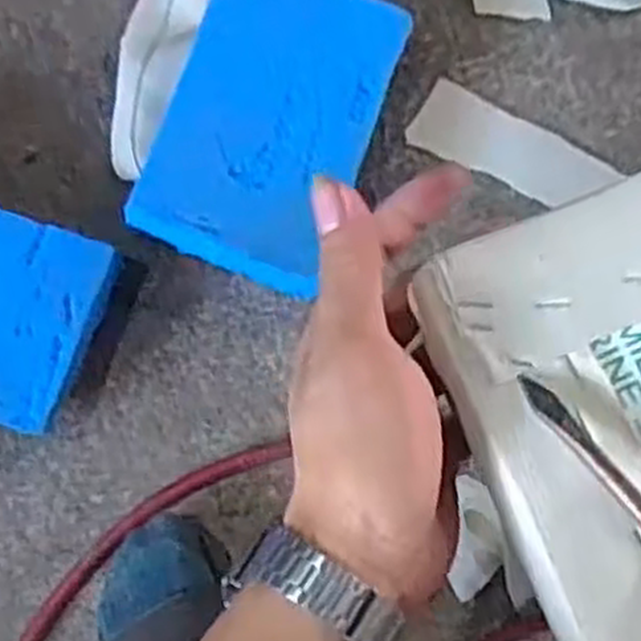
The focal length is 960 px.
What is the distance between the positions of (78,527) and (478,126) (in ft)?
1.353

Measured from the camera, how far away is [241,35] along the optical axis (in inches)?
28.09

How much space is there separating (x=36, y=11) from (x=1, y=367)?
1.007 ft

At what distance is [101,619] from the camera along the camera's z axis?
0.628 meters

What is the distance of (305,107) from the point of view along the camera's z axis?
2.315ft

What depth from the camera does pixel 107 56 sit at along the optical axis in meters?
0.779

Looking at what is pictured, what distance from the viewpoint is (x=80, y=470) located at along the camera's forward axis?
26.61 inches

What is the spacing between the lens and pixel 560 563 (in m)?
0.273

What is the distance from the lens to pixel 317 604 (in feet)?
0.843

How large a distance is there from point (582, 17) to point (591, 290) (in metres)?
0.556

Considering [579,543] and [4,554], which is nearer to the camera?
[579,543]

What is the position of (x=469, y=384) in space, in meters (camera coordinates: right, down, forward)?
(0.042, 0.020, 0.288)

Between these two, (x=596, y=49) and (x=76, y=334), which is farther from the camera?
(x=596, y=49)

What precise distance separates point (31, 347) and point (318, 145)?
244mm

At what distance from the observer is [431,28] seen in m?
0.791

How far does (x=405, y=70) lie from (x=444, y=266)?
20.28 inches

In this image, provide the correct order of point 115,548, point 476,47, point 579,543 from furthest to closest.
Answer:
point 476,47, point 115,548, point 579,543

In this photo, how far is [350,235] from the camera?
288 mm

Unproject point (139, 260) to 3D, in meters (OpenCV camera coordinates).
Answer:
(-0.137, -0.043, 0.725)

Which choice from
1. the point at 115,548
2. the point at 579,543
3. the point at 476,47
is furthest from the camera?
the point at 476,47

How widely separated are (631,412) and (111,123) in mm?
552

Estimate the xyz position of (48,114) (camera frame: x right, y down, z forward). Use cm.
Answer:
(-21.6, -15.9, 77.0)

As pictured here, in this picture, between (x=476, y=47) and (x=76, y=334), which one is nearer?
(x=76, y=334)
